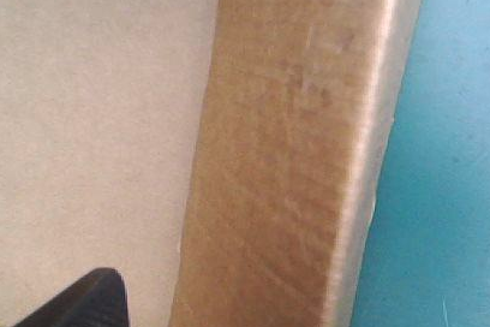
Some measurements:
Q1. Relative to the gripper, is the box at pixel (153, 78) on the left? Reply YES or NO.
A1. YES

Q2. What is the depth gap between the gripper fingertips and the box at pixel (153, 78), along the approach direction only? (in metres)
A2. 0.110

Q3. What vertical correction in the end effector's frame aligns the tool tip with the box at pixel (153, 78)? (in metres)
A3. 0.021 up

